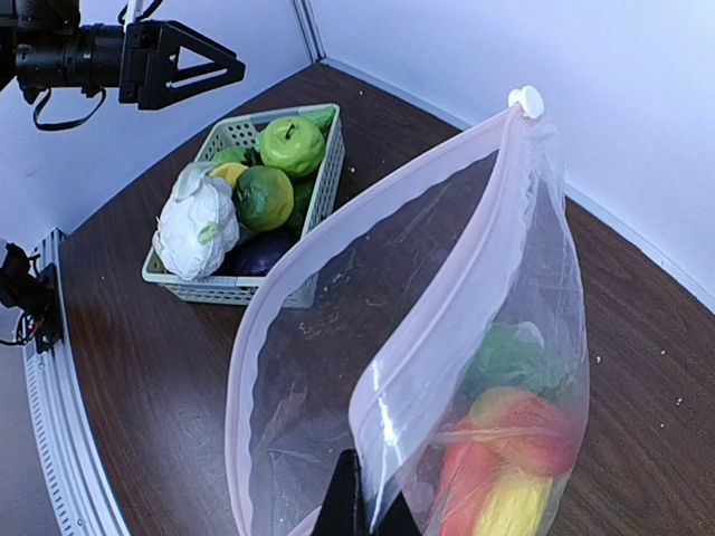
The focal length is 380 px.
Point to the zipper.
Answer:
(430, 303)

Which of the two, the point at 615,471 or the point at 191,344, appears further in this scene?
the point at 191,344

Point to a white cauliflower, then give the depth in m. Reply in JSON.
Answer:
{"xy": [192, 229], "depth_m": 0.348}

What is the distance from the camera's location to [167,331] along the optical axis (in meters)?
0.453

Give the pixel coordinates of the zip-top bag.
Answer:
[525, 290]

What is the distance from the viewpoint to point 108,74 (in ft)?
0.768

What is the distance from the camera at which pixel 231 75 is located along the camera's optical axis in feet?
0.879

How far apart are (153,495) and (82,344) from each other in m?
0.275

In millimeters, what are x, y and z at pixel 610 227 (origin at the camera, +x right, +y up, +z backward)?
(324, 50, -422)

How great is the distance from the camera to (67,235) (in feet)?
2.220

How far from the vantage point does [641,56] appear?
0.897ft

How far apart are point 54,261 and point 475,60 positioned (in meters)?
0.848

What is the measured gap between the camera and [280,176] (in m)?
0.398

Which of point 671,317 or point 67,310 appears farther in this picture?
point 67,310

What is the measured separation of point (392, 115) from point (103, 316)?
1.877ft

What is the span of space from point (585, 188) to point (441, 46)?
30.0cm

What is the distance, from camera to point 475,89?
514 millimetres

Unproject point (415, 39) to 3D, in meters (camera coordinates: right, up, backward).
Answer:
(0.085, 0.368, -0.539)

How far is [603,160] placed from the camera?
400mm

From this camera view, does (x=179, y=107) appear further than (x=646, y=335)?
Yes
